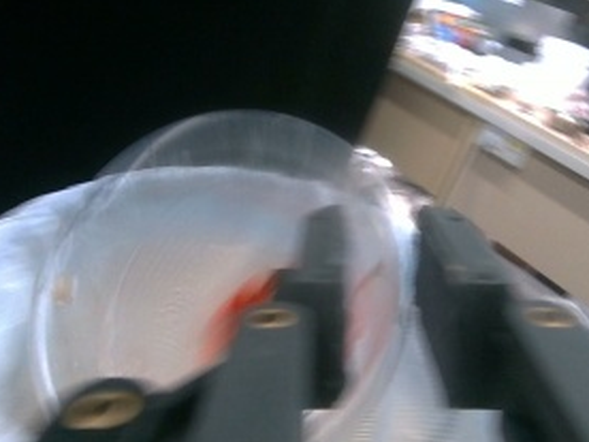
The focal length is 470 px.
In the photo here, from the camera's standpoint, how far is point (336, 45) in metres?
1.111

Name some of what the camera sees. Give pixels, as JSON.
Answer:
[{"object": "cup", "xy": [176, 276]}]

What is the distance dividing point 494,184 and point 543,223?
0.191m

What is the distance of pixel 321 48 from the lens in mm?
1095

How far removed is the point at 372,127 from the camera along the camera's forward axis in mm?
1739

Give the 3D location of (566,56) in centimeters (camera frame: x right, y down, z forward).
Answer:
(92.7, -56.0, 148.0)

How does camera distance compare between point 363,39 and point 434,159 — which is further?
point 434,159

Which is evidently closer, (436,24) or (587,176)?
(587,176)

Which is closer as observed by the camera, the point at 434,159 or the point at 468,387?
the point at 468,387

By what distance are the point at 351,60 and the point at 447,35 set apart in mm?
674

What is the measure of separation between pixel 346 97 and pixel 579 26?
317.3 centimetres

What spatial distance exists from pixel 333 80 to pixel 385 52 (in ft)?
0.525

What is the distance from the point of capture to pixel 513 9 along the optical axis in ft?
11.033

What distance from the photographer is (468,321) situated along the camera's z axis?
7.5 centimetres

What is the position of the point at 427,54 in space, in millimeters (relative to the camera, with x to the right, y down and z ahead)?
(468, -581, 1568)

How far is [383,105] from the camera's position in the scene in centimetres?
168.0

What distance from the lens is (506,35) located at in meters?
3.454

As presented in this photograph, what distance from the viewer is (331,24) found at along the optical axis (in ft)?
3.503
